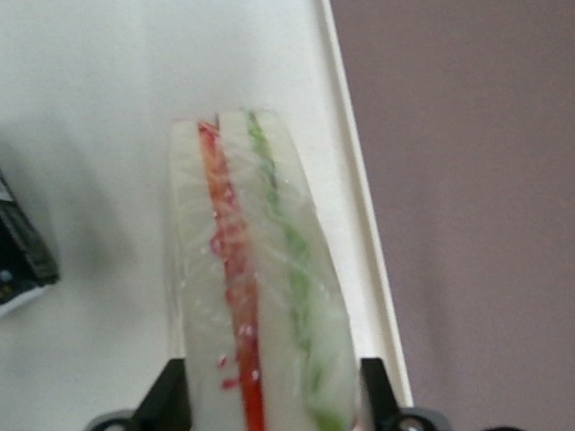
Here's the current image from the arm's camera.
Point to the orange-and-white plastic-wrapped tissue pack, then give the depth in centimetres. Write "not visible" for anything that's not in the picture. not visible
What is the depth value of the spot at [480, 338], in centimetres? 23.0 cm
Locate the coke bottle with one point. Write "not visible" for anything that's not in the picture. not visible
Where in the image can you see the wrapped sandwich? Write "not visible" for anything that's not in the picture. [254, 310]
